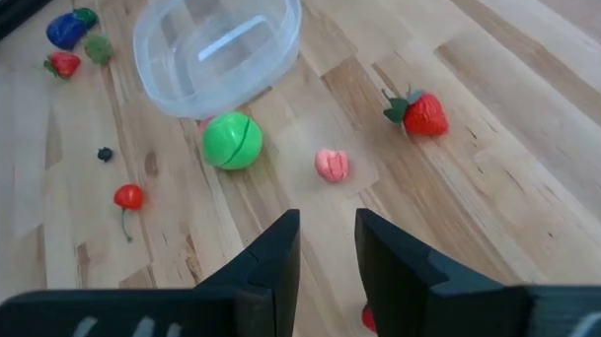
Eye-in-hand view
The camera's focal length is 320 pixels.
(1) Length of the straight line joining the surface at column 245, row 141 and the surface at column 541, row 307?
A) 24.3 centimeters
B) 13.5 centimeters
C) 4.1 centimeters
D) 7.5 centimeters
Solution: A
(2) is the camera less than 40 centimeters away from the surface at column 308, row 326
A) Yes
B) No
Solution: A
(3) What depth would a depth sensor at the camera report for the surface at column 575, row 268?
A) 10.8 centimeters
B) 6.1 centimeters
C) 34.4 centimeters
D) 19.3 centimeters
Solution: D
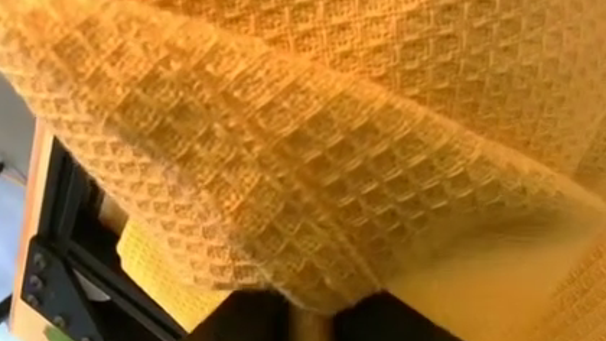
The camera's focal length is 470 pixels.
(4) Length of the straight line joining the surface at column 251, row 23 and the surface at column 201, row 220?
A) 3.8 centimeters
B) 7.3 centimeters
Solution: A
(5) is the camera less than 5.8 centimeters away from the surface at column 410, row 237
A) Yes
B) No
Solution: B
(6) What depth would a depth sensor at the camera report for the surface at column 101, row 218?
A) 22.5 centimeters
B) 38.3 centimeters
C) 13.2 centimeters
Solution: A
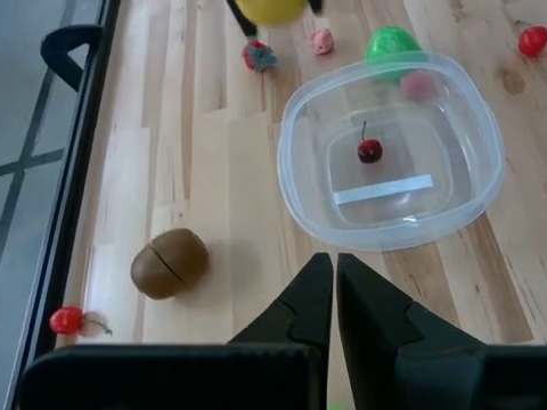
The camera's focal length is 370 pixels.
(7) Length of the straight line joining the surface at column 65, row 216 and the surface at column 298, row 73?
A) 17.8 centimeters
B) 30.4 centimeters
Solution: B
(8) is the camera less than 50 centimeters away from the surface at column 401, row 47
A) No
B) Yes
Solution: B
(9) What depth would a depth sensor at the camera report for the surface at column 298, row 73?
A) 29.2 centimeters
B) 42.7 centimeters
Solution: B
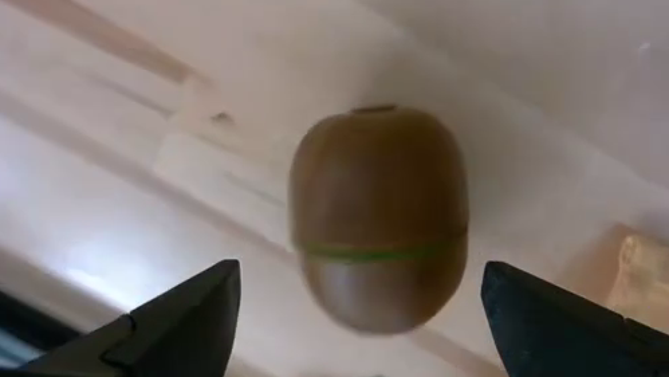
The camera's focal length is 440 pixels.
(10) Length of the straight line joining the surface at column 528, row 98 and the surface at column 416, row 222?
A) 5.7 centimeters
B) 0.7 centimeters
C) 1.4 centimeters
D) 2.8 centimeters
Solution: A
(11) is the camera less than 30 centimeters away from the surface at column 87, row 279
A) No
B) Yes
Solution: B
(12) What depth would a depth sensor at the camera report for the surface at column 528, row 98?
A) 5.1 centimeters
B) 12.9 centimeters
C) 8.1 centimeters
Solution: B
